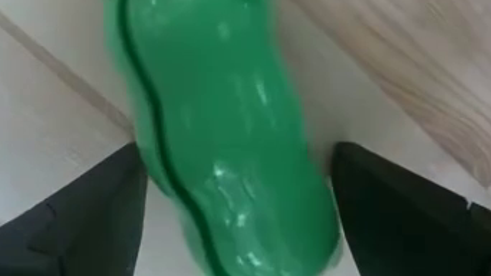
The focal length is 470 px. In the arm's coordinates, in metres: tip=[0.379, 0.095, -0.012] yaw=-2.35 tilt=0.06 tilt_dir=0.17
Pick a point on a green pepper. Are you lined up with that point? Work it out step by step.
Green pepper: pixel (216, 107)
Where the gripper would land: (242, 160)
Gap right in the image ~ -0.006 m
Gap up in the image ~ 0.021 m
Image right, in the arm's axes = (cos(yaw), sin(yaw)) = (cos(-2.35), sin(-2.35)) = (-0.703, -0.711)
Image up, in the arm's axes = (-sin(yaw), cos(yaw)) = (0.711, -0.703)
Move = gap right * image right + gap up * image up = -0.006 * (-0.703, -0.711) + 0.021 * (0.711, -0.703) = (0.019, -0.010) m
New position = tip + move = (0.379, 0.095) + (0.019, -0.010) = (0.398, 0.085) m
Distance to move = sqrt(0.019**2 + (-0.010)**2) = 0.021 m
Lined up (within 0.02 m)? 0.021 >= 0.02, so no
